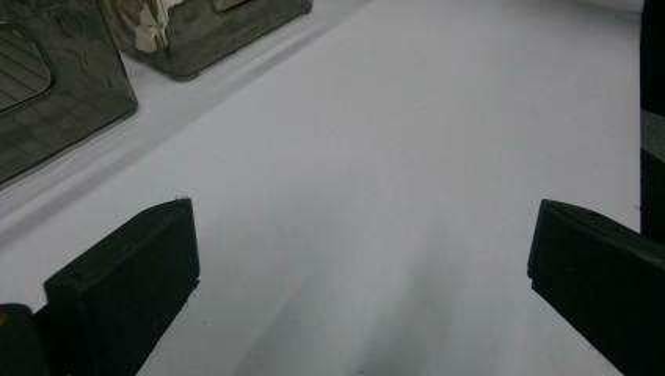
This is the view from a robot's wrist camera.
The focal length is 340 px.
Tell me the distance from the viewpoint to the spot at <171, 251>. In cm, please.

7.8 cm

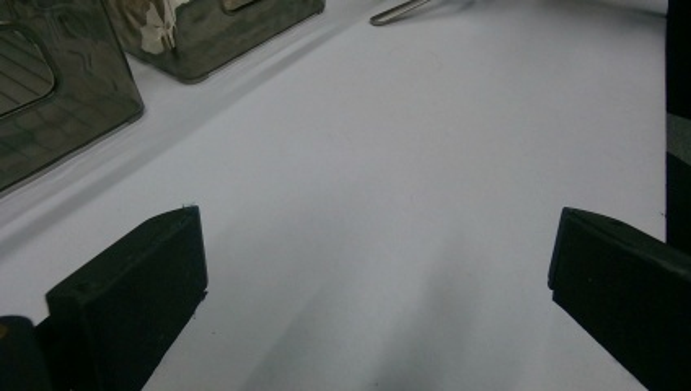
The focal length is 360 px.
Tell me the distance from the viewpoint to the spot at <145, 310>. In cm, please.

6.8 cm

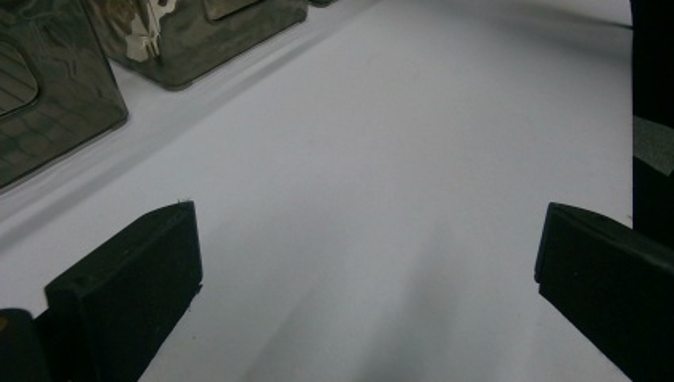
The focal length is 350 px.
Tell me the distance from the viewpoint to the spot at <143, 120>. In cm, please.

19.7 cm

